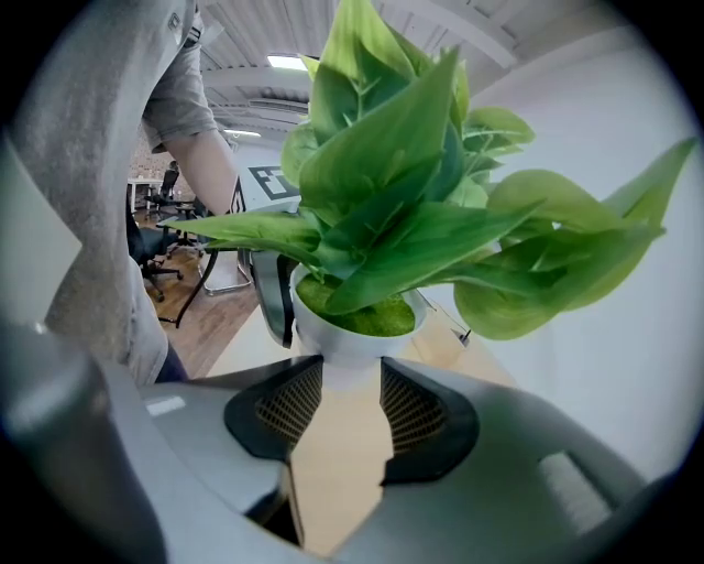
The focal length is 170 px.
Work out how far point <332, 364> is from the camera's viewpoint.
10.9 cm.
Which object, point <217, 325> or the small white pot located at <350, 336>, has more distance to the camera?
Point <217, 325>.
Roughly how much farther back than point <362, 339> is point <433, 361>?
31.2 cm.
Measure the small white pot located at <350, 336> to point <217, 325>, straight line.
138.2 cm.
